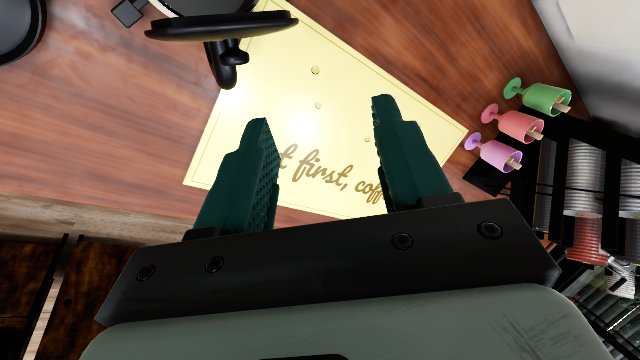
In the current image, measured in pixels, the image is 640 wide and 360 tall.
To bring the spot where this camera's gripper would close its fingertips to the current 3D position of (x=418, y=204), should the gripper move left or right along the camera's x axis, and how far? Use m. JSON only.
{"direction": "right", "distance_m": 0.026}

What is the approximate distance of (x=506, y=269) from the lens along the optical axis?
0.052 metres

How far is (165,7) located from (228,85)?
0.092m

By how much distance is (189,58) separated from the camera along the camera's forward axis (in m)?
0.455

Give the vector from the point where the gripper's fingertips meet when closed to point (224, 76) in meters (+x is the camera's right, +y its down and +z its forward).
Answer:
(-0.107, -0.088, 0.163)

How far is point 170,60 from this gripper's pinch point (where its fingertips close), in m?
0.410

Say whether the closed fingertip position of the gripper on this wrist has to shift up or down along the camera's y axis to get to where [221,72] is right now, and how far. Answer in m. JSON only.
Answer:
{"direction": "up", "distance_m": 0.091}

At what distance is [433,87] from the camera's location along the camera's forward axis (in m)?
0.685

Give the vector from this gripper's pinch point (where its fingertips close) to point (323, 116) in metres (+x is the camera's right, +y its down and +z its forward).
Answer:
(0.006, -0.108, 0.452)

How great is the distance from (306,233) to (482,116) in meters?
0.891

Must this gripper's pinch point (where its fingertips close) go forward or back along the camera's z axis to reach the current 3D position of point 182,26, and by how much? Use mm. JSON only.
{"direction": "forward", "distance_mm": 32}

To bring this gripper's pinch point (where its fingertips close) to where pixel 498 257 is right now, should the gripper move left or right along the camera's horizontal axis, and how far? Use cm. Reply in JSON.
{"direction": "right", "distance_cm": 3.3}

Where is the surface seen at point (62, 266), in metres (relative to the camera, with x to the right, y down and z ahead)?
(-1.367, 0.459, 1.509)

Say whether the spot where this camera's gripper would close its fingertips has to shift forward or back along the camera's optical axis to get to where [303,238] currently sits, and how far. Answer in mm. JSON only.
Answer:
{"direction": "back", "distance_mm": 84}

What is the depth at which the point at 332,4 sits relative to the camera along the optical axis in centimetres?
49.6

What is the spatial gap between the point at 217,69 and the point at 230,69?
14mm

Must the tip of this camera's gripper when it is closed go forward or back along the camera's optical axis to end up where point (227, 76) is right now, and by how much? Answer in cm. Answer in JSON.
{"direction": "forward", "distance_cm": 16.4}

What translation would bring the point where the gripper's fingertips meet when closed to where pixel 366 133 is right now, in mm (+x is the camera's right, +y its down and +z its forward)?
(109, -84, 523)

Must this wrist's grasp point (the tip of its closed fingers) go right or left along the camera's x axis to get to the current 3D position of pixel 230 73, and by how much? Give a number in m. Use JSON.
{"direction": "left", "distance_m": 0.100}

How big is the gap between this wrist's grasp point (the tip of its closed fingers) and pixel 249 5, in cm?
23.9
